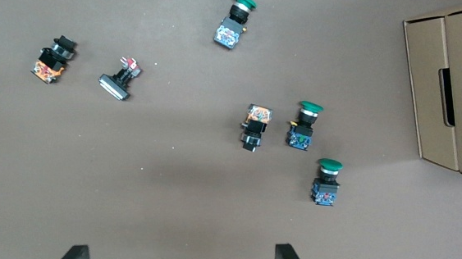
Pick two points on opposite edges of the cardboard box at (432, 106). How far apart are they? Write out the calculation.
True size ~ 23.9 cm
Opposite edges: (432, 13), (432, 161)
Size in the image = 161 - 13 = 148 px
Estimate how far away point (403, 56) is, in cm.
52.4
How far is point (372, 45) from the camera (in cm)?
52.0
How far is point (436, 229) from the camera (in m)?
0.598
